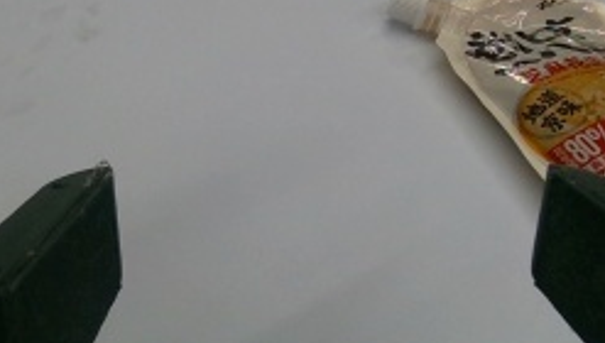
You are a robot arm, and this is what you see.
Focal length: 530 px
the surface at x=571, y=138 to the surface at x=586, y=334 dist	5 inches
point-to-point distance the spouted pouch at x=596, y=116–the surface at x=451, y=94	2 inches
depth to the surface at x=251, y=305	7 inches
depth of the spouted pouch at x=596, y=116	8 inches
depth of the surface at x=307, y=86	9 inches
